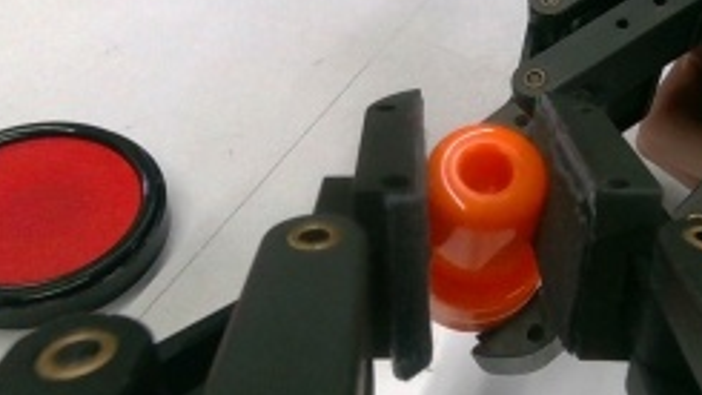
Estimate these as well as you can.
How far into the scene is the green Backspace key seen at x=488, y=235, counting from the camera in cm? Can't see any green Backspace key.
